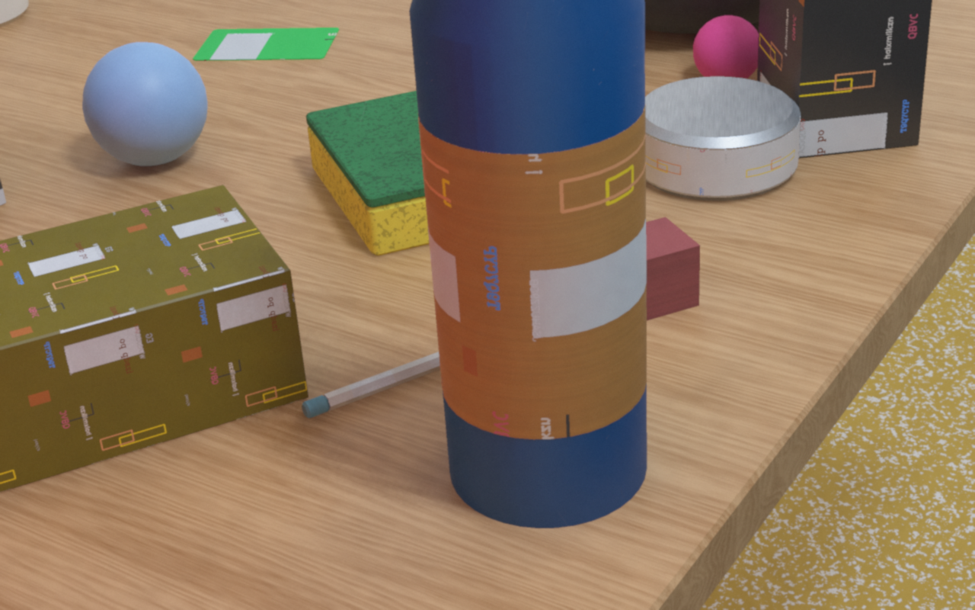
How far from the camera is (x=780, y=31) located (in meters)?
0.809

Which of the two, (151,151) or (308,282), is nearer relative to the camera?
(308,282)

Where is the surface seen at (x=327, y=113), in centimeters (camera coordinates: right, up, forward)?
(-8.5, 10.2, 81.2)

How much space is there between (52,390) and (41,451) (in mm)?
27

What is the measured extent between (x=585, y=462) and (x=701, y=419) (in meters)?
0.083

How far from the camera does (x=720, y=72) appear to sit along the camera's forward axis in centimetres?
87.7

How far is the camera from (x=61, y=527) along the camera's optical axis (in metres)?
0.575

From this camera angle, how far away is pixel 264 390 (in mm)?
628

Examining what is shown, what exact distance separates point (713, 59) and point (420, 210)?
0.232 m

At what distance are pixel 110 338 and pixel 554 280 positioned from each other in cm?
18.6

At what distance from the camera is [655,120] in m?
0.774

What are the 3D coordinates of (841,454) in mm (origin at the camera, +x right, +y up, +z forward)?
(370, -156, 1603)

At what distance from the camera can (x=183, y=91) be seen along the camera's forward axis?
2.669 feet

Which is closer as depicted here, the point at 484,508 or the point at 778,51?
the point at 484,508

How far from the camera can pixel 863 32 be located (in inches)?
30.49

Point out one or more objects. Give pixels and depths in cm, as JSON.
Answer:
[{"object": "can", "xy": [720, 138], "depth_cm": 75.3}, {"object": "card", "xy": [266, 44], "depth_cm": 99.3}]

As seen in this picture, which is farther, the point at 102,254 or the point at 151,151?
the point at 151,151

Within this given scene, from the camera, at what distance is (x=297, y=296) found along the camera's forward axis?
2.341 ft
